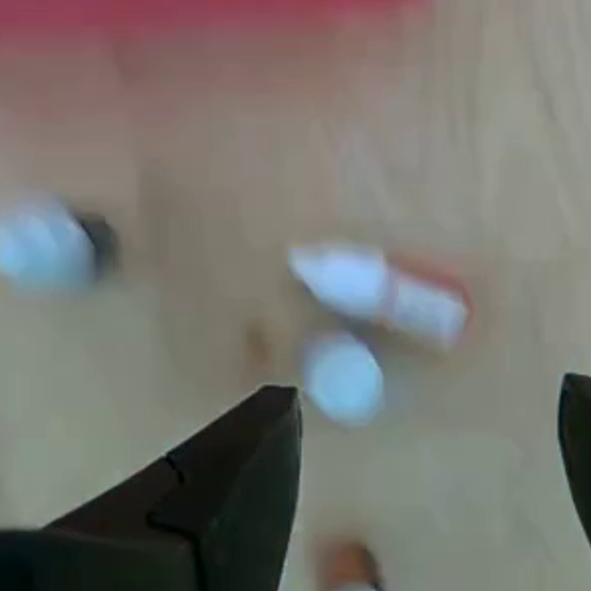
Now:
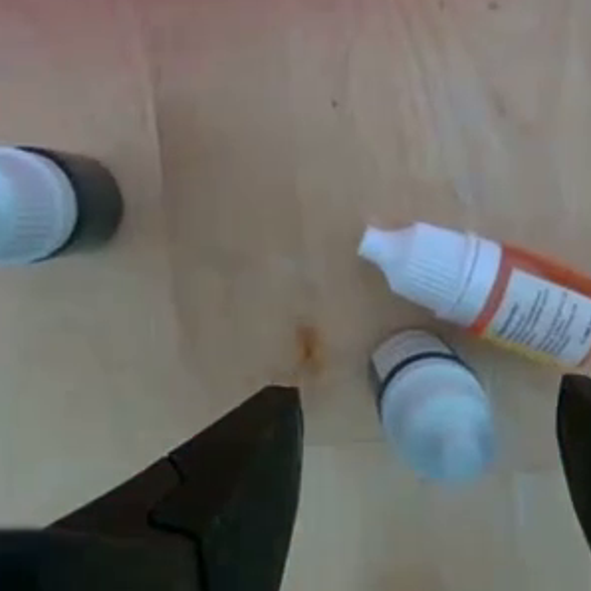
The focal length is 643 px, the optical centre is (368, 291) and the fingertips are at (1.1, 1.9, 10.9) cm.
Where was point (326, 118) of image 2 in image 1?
[261, 174]
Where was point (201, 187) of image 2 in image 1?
[173, 229]
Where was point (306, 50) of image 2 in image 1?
[246, 127]
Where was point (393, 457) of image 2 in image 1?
[323, 422]
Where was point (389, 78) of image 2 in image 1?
[307, 145]
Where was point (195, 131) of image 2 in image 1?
[167, 189]
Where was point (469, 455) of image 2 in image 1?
[378, 416]
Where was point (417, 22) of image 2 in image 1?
[327, 106]
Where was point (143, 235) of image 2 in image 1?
[132, 266]
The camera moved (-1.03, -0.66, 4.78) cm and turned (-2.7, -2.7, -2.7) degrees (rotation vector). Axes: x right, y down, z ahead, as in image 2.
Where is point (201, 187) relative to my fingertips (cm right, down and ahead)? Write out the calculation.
Same point in image 1: (173, 229)
Lens distortion: small
Without the rotation = (173, 229) rotated by (2.7, 2.7, 2.7) degrees = (208, 191)
Disparity in x = 208 − 201 = 7 px, too small to triangulate
Estimated depth ≈ 12.3 cm
Right of the camera = (x − centre x) × depth / focal length = (201 − 368) × 12.3 / 643 = -3.2 cm
Down from the camera = (y − centre y) × depth / focal length = (187 − 291) × 12.3 / 643 = -2.0 cm
From the fingertips = (right, down, depth) − fingertips = (-3.2, -2.0, 12.3) − (1.1, 1.9, 10.9) = (-4.3, -3.9, 1.4) cm
If I closed now, would that point be between the fingertips? no
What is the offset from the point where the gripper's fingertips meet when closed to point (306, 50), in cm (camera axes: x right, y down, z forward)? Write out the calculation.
Same point in image 1: (246, 127)
Lens distortion: small
Without the rotation = (246, 127) rotated by (2.7, 2.7, 2.7) degrees = (284, 91)
Disparity in y = 91 − 50 = 41 px
Pixels from centre = 91 − 291 = -200 px
Depth = (focal length × move down − pixels from centre × move ahead) / disparity = (643 × (-0.66) − (-200) × 4.78) / 41 = (-424.38 − (-956)) / 41 = 531.62 / 41 = 13.0 cm
Right of the camera = (x − centre x) × depth / focal length = (306 − 368) × 13.0 / 643 = -1.3 cm
Down from the camera = (y − centre y) × depth / focal length = (50 − 291) × 13.0 / 643 = -4.9 cm
From the fingertips = (right, down, depth) − fingertips = (-1.3, -4.9, 13.0) − (1.1, 1.9, 10.9) = (-2.4, -6.8, 2.1) cm
If I closed now, would that point be between the fingertips? no
